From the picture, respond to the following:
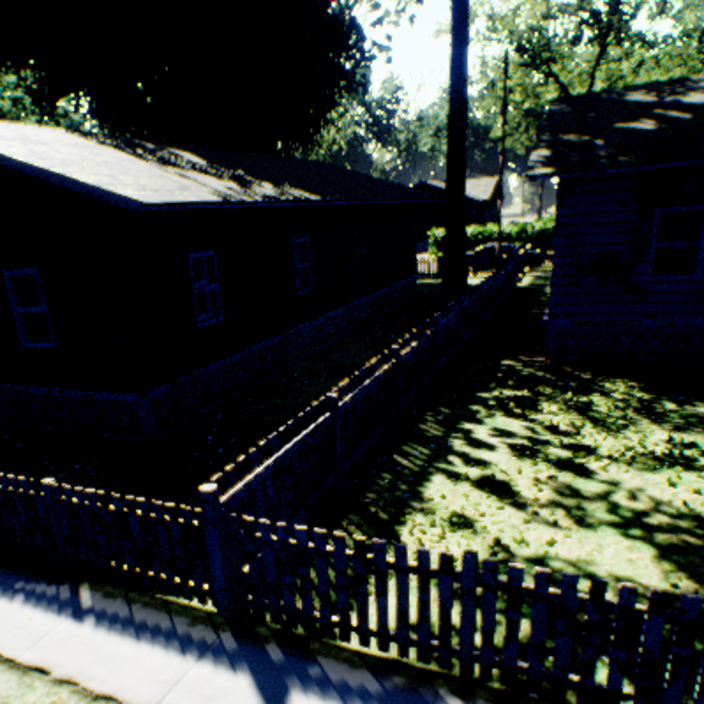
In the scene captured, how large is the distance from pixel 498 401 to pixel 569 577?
844cm

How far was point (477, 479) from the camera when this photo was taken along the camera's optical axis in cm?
888

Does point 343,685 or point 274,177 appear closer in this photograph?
point 343,685

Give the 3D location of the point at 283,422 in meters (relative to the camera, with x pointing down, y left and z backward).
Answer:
(1.56, 1.50, -11.92)

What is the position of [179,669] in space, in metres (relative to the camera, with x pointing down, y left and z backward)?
(3.02, 1.64, -4.86)

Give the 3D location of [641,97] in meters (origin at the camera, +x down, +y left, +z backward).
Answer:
(-6.53, -7.56, -17.00)

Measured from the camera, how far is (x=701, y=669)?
410cm

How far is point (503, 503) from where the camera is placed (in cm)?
804

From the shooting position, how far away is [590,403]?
474 inches

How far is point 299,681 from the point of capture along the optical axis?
471 centimetres

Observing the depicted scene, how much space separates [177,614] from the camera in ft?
18.5

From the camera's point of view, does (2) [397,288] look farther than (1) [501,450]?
Yes

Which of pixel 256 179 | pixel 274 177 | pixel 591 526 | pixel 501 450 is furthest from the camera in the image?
pixel 274 177

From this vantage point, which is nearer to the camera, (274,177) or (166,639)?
(166,639)

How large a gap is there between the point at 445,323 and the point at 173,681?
11546 mm

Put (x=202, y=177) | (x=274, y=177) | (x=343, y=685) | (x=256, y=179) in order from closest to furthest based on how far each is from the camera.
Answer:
(x=343, y=685) → (x=202, y=177) → (x=256, y=179) → (x=274, y=177)

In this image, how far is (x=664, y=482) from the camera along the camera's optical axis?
8.54 meters

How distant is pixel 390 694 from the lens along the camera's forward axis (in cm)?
457

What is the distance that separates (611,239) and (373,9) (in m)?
27.1

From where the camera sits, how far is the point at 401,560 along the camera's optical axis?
189 inches

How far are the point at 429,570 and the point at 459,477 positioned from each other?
426cm

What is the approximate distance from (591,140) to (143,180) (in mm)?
10387

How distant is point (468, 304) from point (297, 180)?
6437mm
